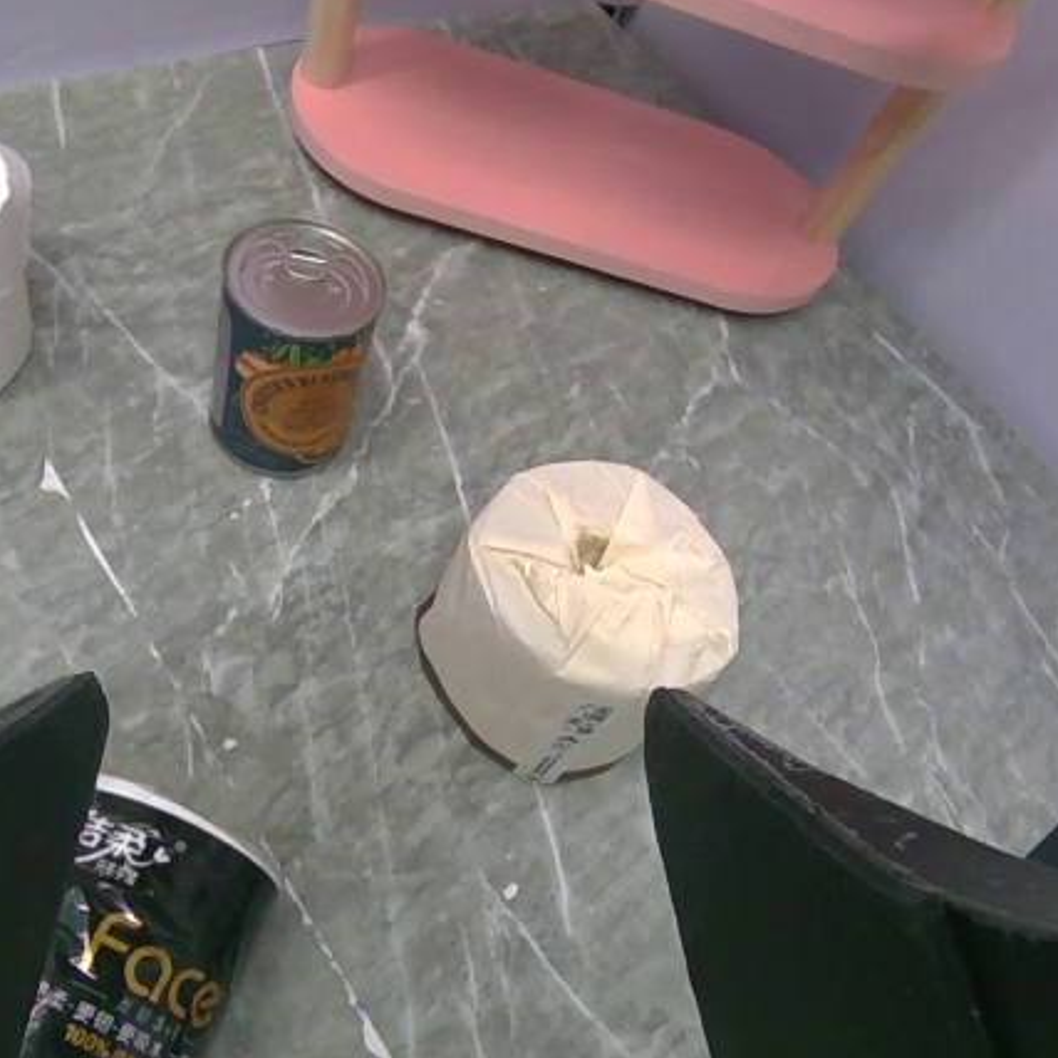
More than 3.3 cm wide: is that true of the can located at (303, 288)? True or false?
True
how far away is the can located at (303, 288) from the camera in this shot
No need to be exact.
Approx. 43 cm
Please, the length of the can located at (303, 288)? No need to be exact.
Approx. 12 cm
